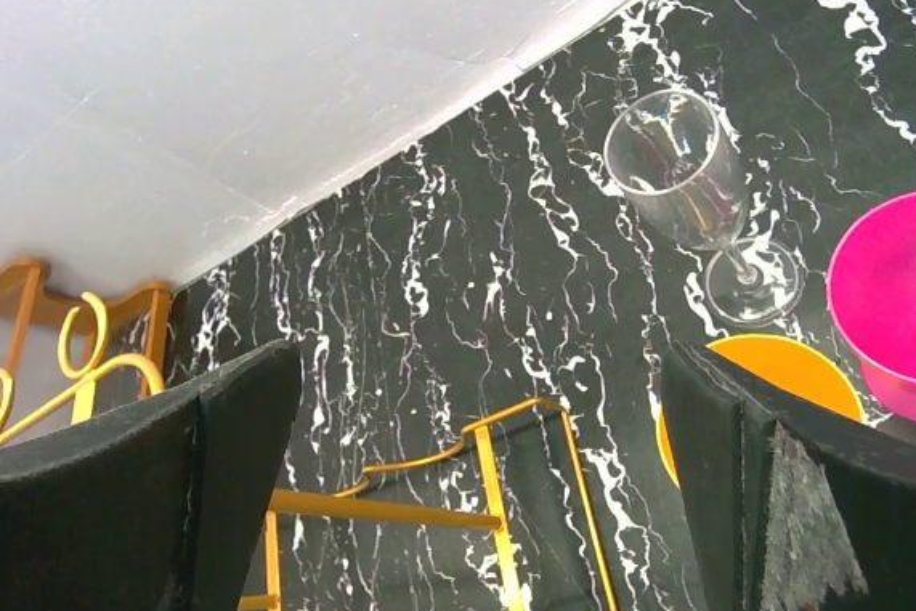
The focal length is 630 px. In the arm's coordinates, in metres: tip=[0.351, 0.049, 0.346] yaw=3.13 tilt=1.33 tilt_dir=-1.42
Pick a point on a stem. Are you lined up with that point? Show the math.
Stem: pixel (746, 271)
Going straight down, the gripper lands at: (766, 473)
Gap right in the picture ≈ 0.008 m, ignoring height (the point only appears left of the landing spot because of the viewpoint)
Gap up in the picture ≈ 0.140 m
Picture right, in the arm's axes = (cos(yaw), sin(yaw)) = (cos(3.13), sin(3.13)) = (-1.000, 0.012)
Picture up, in the arm's axes = (-sin(yaw), cos(yaw)) = (-0.012, -1.000)
Move = gap right * picture right + gap up * picture up = 0.008 * (-1.000, 0.012) + 0.140 * (-0.012, -1.000) = (-0.010, -0.140) m
Goal = tip + move = (0.351, 0.049) + (-0.010, -0.140) = (0.341, -0.091) m
Length of the move = sqrt((-0.010)^2 + (-0.140)^2) = 0.140 m
Lined up (within 0.02 m)? 0.140 >= 0.02, so no
